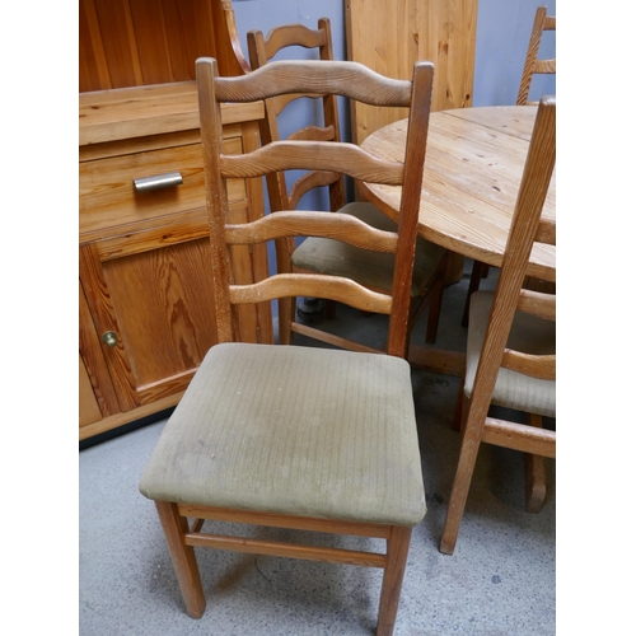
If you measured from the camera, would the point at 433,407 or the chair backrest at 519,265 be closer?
the chair backrest at 519,265
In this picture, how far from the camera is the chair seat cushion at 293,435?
about 1.23m
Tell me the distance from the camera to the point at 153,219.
about 1.59m
